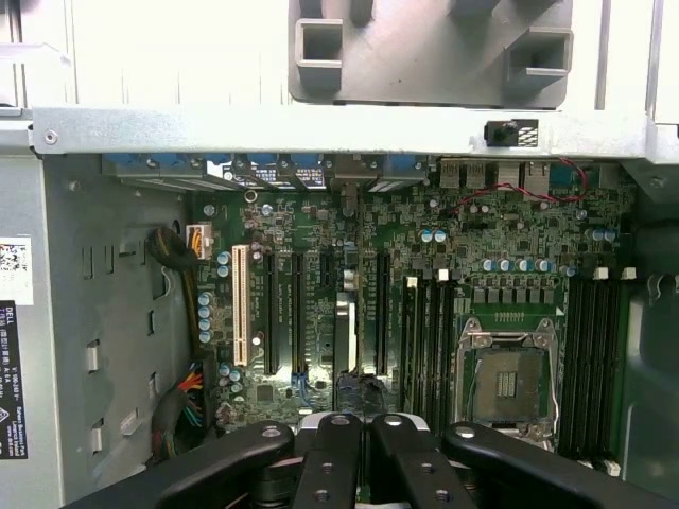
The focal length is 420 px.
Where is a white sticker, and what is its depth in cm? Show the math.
Location: (17, 267)
Endpoints: (16, 238), (16, 303)
Span in the image = 303 - 238 = 65 px
Real span ~ 2.5 cm
Depth = focal length * real span / span in the image = 420 * 2.5 / 65 = 16.2 cm
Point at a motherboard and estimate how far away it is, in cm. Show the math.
Location: (435, 296)
Endpoints: (198, 281), (616, 313)
Span in the image = sqrt((616 - 198)**2 + (313 - 281)**2) = 419 px
Real span ~ 31.0 cm
Depth = focal length * real span / span in the image = 420 * 31.0 / 419 = 31.1 cm
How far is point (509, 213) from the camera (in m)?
0.30
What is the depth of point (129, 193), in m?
0.22
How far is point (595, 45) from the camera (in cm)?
31.2
